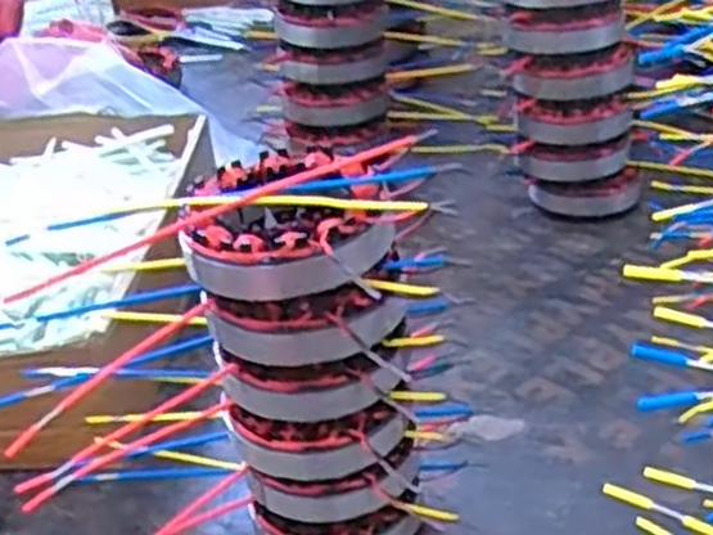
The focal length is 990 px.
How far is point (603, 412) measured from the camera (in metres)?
0.573

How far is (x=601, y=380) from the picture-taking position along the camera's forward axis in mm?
601

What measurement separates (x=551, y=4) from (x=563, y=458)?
327mm

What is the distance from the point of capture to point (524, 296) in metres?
0.683

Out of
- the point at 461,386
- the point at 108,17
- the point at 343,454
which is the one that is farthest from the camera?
the point at 108,17

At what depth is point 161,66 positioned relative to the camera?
3.354ft

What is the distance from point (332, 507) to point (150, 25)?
34.18 inches

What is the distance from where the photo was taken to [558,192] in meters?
0.762

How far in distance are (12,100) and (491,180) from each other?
1.311ft

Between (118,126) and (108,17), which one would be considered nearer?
(118,126)

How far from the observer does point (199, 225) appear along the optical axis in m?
0.396

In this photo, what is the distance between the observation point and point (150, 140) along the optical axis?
0.769 metres

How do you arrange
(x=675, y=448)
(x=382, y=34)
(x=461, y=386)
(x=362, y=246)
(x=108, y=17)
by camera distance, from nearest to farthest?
(x=362, y=246) < (x=675, y=448) < (x=461, y=386) < (x=382, y=34) < (x=108, y=17)

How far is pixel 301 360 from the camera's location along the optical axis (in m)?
0.403

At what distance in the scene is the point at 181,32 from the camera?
1181 millimetres

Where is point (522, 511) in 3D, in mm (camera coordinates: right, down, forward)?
(85, 125, 508)

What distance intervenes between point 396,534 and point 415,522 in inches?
0.46

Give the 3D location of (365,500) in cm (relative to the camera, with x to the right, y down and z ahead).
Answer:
(0.4, 10.8, 45.8)

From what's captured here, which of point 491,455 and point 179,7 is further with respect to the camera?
point 179,7

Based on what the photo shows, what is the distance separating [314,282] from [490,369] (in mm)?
257

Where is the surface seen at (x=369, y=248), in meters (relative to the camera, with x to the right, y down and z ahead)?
(0.005, -0.007, 0.393)

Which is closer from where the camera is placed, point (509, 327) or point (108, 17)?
point (509, 327)

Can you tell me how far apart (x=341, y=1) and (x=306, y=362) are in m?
0.401
